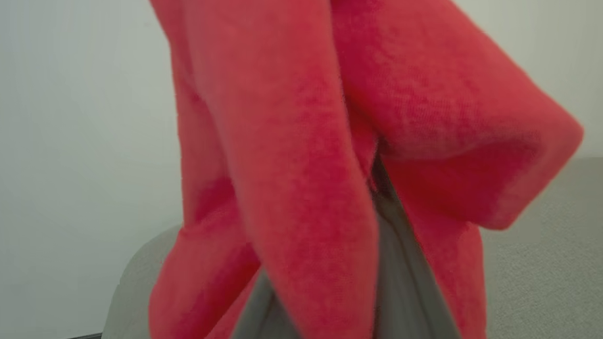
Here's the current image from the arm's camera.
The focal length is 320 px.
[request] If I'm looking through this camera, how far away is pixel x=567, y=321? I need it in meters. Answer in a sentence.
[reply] I'd say 0.27 metres.
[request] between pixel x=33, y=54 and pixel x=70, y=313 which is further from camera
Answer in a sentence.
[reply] Pixel x=70, y=313 is further.
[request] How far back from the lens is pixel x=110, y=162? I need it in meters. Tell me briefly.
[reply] Maybe 0.46 metres.
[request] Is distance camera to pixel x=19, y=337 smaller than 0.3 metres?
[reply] No.
